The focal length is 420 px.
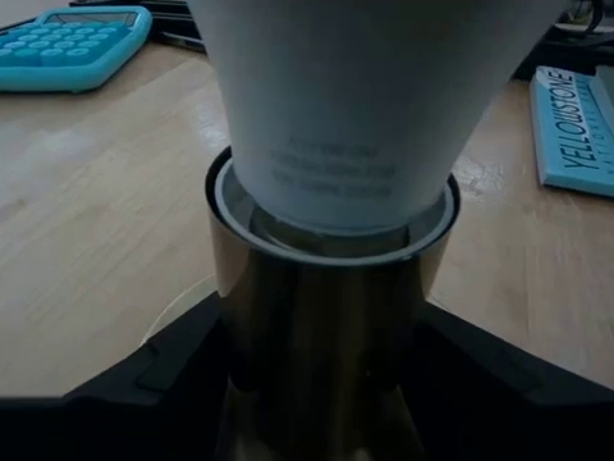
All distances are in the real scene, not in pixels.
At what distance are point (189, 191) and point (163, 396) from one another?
14.7 cm

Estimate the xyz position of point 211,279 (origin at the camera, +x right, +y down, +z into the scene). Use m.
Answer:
(-0.035, 0.018, 0.148)

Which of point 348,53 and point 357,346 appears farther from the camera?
point 357,346

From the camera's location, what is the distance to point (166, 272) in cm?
15.0

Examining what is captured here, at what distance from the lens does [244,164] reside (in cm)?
6.2

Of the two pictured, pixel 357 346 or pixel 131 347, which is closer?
pixel 357 346

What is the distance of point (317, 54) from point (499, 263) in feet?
0.450

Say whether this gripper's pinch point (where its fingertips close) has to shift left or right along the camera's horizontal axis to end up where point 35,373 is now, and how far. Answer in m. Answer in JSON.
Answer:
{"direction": "left", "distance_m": 0.082}

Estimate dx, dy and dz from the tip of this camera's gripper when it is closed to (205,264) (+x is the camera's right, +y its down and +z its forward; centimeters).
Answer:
(-3.9, -0.7, 4.4)

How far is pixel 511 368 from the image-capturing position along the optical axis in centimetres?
6.8

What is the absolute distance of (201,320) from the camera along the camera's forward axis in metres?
0.081

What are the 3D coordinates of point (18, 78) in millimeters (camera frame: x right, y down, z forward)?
(-198, -104, 267)

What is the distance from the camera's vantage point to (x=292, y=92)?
0.159 feet

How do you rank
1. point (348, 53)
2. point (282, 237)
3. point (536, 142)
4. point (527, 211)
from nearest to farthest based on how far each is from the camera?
point (348, 53) < point (282, 237) < point (527, 211) < point (536, 142)

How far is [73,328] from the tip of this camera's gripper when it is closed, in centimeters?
8.1

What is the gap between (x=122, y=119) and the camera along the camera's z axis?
24.9 cm

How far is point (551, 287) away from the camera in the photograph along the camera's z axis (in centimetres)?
14.9

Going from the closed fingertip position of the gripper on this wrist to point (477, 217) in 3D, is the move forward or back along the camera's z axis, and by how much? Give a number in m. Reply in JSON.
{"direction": "forward", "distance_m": 0.070}

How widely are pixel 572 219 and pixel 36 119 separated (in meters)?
0.297

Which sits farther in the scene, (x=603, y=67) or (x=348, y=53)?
(x=603, y=67)

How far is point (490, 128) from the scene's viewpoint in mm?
244

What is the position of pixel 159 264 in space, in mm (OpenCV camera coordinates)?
(-56, 13, 153)

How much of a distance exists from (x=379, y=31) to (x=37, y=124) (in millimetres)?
270

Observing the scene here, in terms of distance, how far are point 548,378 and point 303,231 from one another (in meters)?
0.043

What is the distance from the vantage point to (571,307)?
0.468 ft

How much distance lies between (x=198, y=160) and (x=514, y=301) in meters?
0.155

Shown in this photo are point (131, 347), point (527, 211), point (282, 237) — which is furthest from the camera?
point (527, 211)
